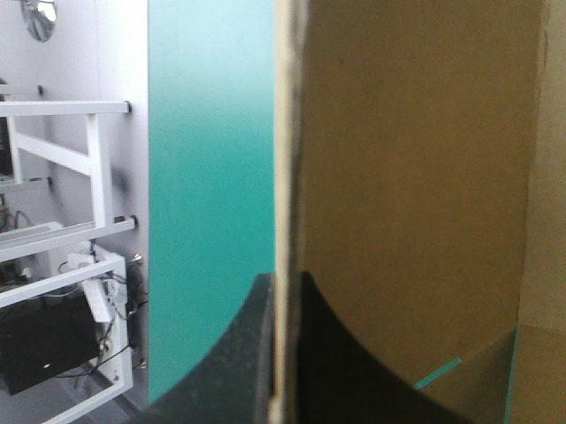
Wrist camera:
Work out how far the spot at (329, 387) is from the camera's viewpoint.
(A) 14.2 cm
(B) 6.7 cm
(B) 6.7 cm
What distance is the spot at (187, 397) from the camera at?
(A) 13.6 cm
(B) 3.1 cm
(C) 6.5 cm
(C) 6.5 cm
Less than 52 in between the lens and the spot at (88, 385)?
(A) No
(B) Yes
(A) No
